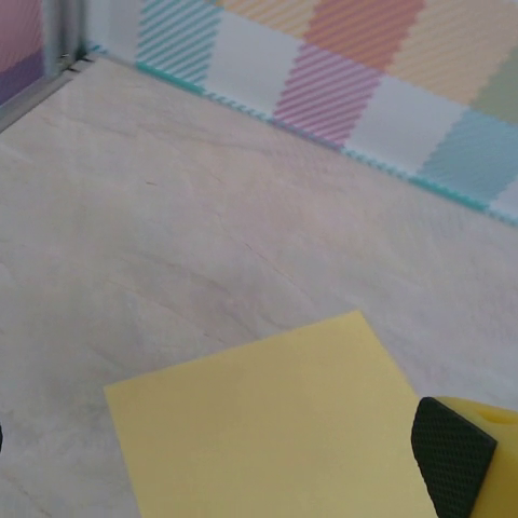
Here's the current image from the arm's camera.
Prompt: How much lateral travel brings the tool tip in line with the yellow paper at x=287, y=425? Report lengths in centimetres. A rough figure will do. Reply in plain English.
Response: 5cm right, more or less.

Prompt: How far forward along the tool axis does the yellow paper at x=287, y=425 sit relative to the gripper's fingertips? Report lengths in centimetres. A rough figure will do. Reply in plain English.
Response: I'd say 12cm.

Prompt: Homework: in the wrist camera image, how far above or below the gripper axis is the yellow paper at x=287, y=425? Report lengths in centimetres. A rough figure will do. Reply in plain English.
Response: Target offset 13cm down.

